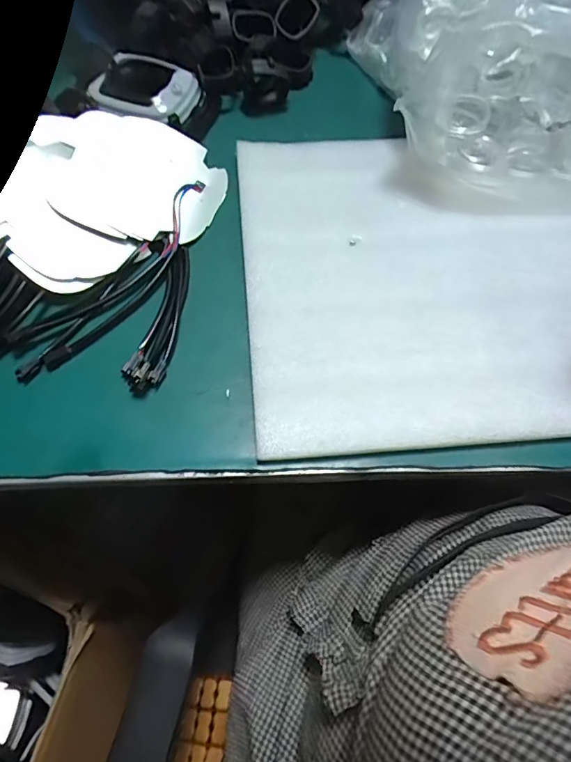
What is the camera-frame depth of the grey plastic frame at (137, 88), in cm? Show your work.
Edges: (89, 83), (199, 104)
Real span parallel to the image plane ~ 11.1 cm
Span in pixels = sqrt((199 - 89)**2 + (104 - 83)**2) = 112 px
Focal length ~ 460 px
Depth = focal length * real span / span in pixels = 460 * 11.1 / 112 = 45.6 cm
